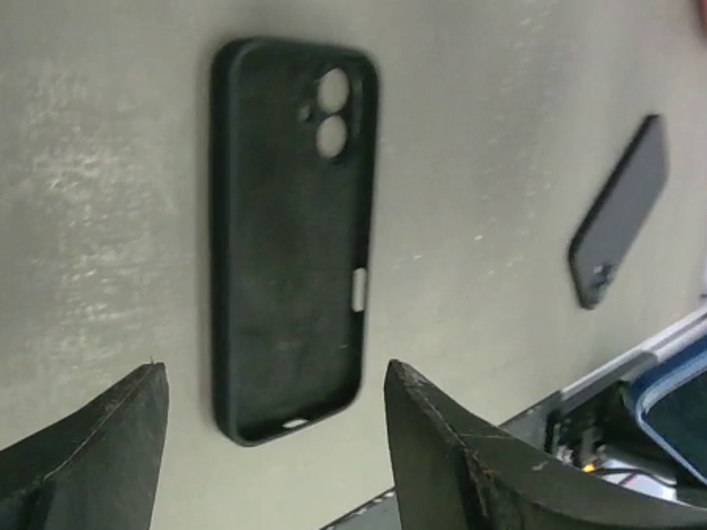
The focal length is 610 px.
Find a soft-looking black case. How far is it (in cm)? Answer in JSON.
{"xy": [290, 209], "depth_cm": 23.9}
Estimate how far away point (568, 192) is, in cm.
39.5
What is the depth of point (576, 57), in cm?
36.2
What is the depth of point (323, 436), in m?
0.29
